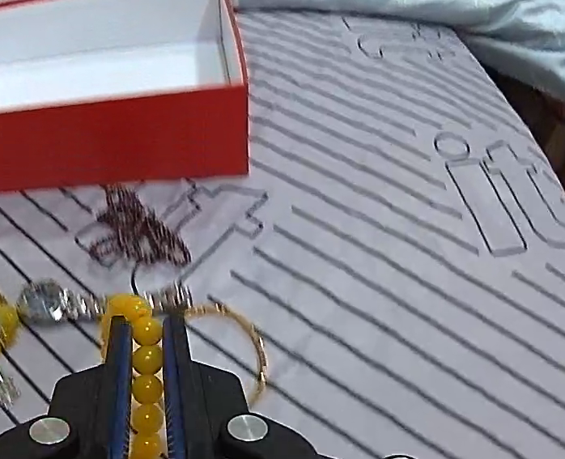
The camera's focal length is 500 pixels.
Of the surface at (365,67) and the surface at (231,212), the one with the larger depth is the surface at (365,67).
The distance from the surface at (365,67) to the surface at (231,212) is 19 cm.
Measured from the camera, the surface at (0,193) is 28 cm away.
